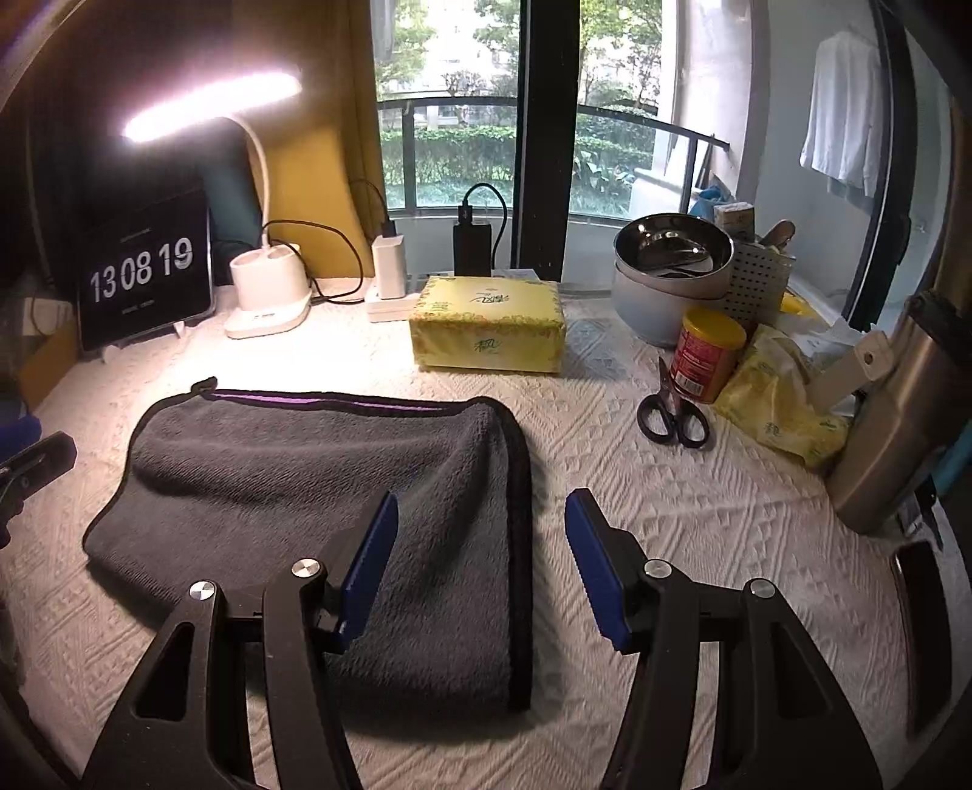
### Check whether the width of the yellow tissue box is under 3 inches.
no

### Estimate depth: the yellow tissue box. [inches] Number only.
10.8

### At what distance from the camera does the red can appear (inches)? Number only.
9.8

